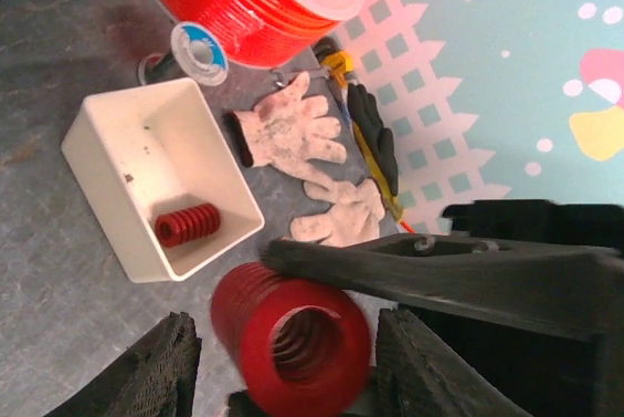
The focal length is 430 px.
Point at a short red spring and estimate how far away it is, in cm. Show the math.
Location: (187, 225)
Edges: (183, 209), (193, 240)
Size in the image = sqrt((193 - 183)^2 + (240 - 209)^2) = 33 px
Actual size: about 2.8 cm
Distance from the camera = focal length * actual size / size in the image = 430 * 2.8 / 33 = 36.5 cm
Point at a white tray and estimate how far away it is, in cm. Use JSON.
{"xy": [113, 158], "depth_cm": 30.0}
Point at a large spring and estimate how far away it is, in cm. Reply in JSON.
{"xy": [289, 345], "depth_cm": 10.7}
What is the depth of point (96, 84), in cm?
38.9
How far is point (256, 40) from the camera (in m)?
0.502
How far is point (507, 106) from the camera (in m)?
0.626
